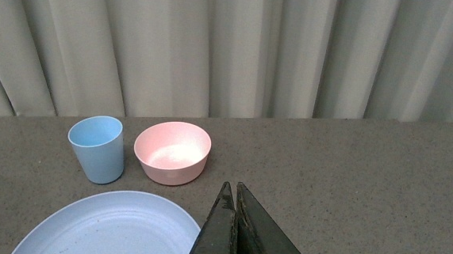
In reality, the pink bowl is 0.113 m wide.
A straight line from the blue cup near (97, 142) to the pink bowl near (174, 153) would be 0.129 m long.
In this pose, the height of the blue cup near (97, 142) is 0.084 m.
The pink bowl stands 0.047 m high.
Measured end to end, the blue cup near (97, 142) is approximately 0.102 m.
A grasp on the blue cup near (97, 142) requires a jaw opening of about 0.066 m.
